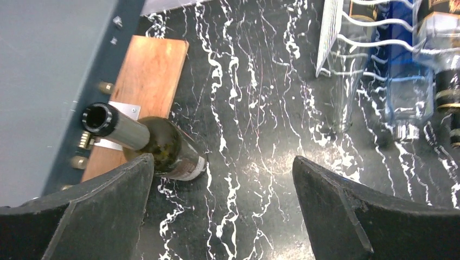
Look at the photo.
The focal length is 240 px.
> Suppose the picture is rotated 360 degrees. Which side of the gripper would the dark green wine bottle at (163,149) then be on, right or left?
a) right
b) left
b
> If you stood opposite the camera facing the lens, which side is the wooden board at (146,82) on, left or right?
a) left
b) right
b
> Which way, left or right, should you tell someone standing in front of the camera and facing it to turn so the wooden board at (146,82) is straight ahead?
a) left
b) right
b
